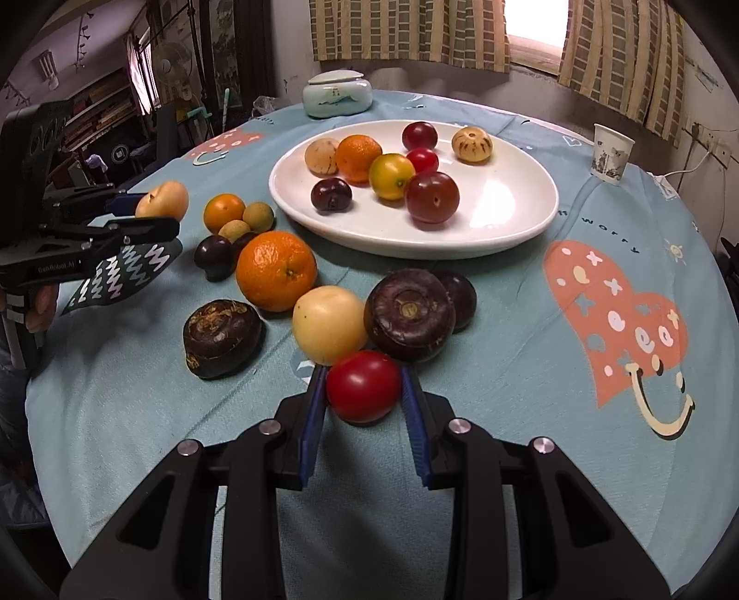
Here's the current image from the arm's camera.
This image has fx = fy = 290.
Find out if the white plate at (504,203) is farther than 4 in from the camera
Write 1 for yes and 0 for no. 1
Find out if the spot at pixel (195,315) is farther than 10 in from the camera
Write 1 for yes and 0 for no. 0
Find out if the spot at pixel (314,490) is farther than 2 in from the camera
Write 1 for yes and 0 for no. 1
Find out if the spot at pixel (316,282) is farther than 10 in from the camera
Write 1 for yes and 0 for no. 0
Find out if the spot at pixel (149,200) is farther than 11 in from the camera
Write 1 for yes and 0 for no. 0
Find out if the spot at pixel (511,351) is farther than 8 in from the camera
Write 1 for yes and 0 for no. 0
